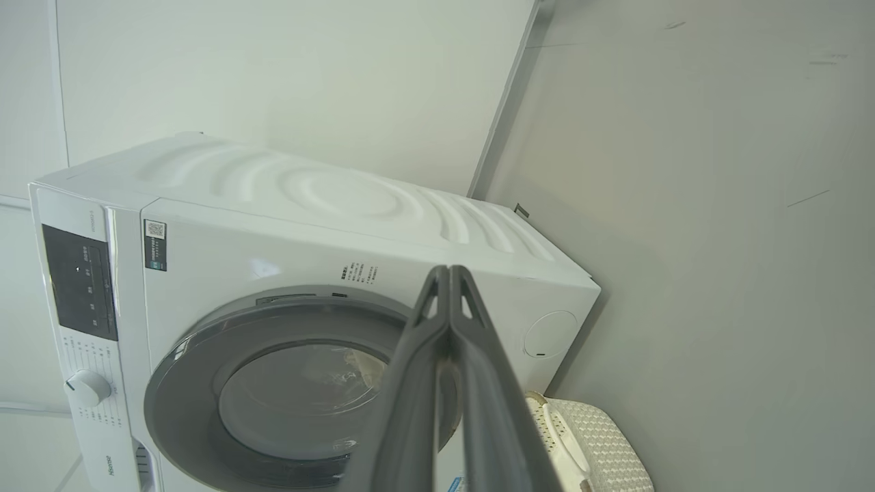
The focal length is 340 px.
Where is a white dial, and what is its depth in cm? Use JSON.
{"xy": [85, 387], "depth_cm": 49.0}
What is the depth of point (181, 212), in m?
0.409
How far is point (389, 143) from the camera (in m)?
1.009
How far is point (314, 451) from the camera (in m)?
0.650
